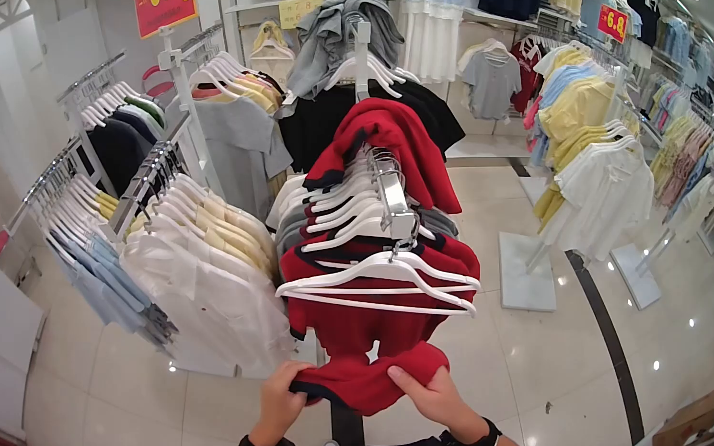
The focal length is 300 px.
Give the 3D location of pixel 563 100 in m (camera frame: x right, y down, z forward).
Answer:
(0.944, -0.528, 1.024)

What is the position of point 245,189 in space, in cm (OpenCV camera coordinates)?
(-36.9, -10.7, 93.5)

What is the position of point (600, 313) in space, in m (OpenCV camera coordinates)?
(1.618, 0.654, 1.420)

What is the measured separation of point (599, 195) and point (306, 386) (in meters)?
1.229

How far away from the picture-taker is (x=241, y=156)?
2.767 ft

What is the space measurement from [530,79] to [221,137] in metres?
2.226

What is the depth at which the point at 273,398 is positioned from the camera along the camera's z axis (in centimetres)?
35.8

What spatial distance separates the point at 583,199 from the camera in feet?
3.129

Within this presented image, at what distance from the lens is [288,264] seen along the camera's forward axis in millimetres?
589

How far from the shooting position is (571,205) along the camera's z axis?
1023mm

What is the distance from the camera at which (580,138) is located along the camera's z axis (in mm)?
945

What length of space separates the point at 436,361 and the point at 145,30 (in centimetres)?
87.4

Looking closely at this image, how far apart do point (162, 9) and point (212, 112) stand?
375mm

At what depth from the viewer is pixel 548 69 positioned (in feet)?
5.269

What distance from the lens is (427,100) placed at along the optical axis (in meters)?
0.704

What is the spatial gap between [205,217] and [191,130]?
10.01 inches

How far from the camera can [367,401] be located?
0.289 m
